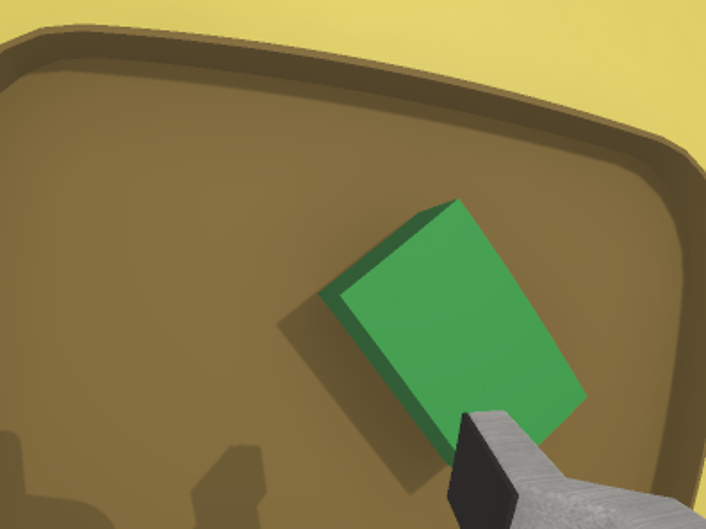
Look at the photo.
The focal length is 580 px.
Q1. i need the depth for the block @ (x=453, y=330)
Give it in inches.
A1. Roughly 6.3 in.

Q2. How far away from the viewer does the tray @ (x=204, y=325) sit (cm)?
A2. Roughly 17.8 cm.

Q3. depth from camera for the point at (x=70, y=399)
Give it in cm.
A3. Roughly 16.7 cm.

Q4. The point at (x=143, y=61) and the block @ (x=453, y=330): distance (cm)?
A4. Roughly 13.1 cm.

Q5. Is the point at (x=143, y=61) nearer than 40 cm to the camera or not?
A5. Yes.

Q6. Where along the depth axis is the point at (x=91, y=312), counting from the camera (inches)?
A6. Roughly 6.7 in.

